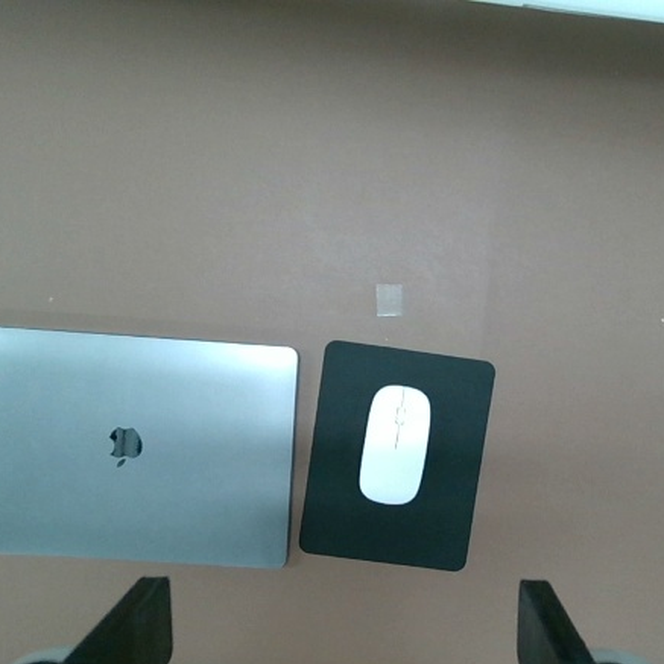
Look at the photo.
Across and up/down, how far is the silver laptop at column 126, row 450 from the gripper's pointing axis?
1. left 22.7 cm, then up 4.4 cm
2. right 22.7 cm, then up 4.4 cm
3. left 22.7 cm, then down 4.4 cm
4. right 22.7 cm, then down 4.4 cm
3
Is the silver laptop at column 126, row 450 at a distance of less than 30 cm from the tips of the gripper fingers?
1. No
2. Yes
1
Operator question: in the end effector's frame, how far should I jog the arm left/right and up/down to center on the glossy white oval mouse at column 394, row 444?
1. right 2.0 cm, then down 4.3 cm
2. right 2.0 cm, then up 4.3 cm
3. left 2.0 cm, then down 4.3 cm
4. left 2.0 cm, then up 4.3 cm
1
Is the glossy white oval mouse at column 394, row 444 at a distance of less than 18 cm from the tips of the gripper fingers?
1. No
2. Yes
1
